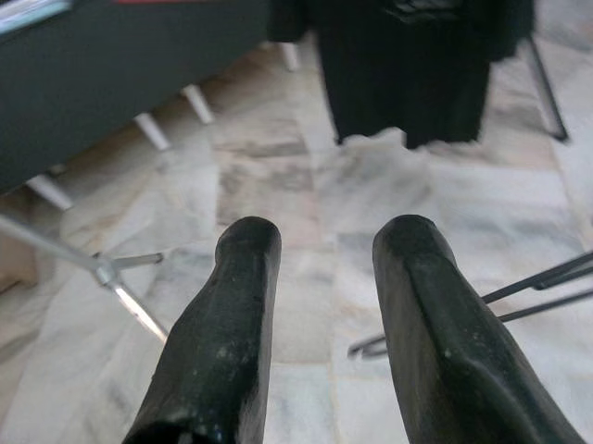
From the camera, how far is the spot at pixel x=489, y=269? In inches, please. A rough figure will do. Answer in a sentence.
Relative to the camera, the spot at pixel x=489, y=269 sits at a depth of 33 inches.
what depth is the spot at pixel x=339, y=191 at
In inches, please. A rough figure will do. Answer in a sentence.
The spot at pixel x=339, y=191 is at a depth of 41 inches.
the depth at the spot at pixel x=433, y=163? In inches, please. A rough figure will do. Answer in a sentence.
The spot at pixel x=433, y=163 is at a depth of 40 inches.
Please identify which of the spot at pixel x=30, y=111 and the spot at pixel x=258, y=150 is nearest the camera. Answer in a sentence.
Weighing the spot at pixel x=30, y=111 against the spot at pixel x=258, y=150 for camera distance, the nearer is the spot at pixel x=30, y=111.
Checking: how far is the spot at pixel x=339, y=191 from the spot at pixel x=30, y=111? In inches, please. A rough figure will do. Answer in a sentence.
The segment joining the spot at pixel x=339, y=191 and the spot at pixel x=30, y=111 has a length of 33 inches.
How much distance separates the camera from the spot at pixel x=346, y=94? In inches, please. A rough figure will do. Answer in a sentence.
The camera sees the spot at pixel x=346, y=94 at a depth of 33 inches.
